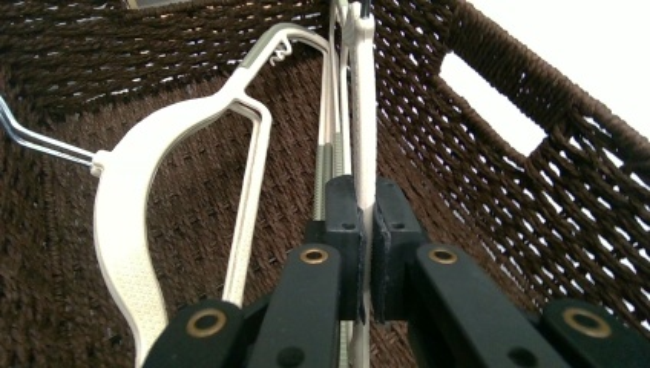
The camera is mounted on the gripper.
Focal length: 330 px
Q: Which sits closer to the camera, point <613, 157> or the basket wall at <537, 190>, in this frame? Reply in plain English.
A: It looks like point <613, 157> is nearer.
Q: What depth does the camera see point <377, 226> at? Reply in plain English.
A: I'd say 8.5 cm.
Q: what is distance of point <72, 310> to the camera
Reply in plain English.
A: The camera is 19.0 cm from point <72, 310>.
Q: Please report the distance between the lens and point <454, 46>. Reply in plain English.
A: 20.0 cm, roughly.
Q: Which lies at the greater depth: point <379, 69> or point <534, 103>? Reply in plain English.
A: Point <379, 69> is the more distant one.
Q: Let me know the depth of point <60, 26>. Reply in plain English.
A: The depth is 21.6 cm.
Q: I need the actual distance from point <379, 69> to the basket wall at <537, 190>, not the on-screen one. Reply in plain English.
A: Best guess: 15.0 cm.
